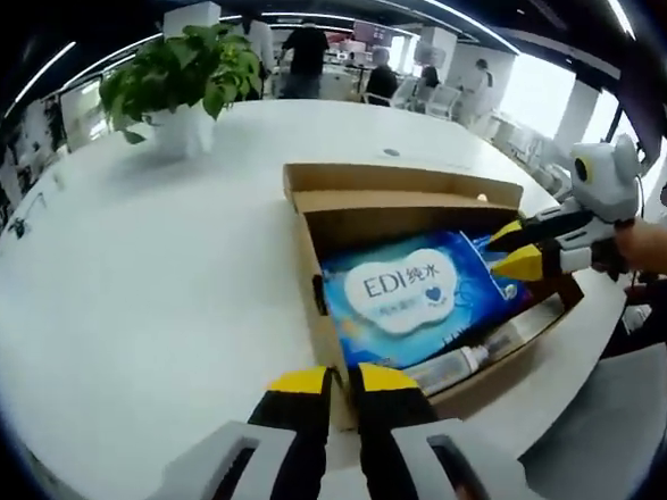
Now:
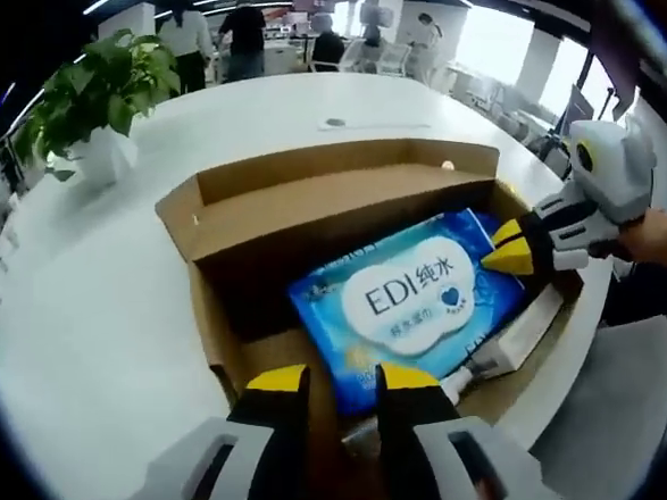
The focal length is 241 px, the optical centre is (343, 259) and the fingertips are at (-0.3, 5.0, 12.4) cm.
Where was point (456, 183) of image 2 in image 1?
[483, 206]
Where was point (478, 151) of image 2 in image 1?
[507, 187]
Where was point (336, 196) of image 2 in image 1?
[384, 200]
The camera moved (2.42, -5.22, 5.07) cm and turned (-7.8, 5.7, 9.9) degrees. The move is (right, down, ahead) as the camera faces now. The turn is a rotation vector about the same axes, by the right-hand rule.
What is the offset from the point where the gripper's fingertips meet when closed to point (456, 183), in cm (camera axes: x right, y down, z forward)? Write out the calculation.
Match in image 1: (483, 206)
Lens distortion: too large to triangulate
Depth ≈ 19.4 cm
Right of the camera ≈ 10.2 cm
Down from the camera ≈ -6.9 cm
Offset = (right, down, depth) - fingertips = (10.2, -6.9, 19.4) - (-0.3, 5.0, 12.4) = (10.5, -11.9, 7.0) cm
If I closed now, would that point be between the fingertips? no
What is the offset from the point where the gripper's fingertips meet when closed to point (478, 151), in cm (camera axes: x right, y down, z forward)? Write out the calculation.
Match in image 1: (507, 187)
Lens distortion: too large to triangulate
Depth ≈ 23.4 cm
Right of the camera ≈ 16.2 cm
Down from the camera ≈ -12.9 cm
Offset = (right, down, depth) - fingertips = (16.2, -12.9, 23.4) - (-0.3, 5.0, 12.4) = (16.5, -17.9, 11.0) cm
If I closed now, would that point be between the fingertips? no
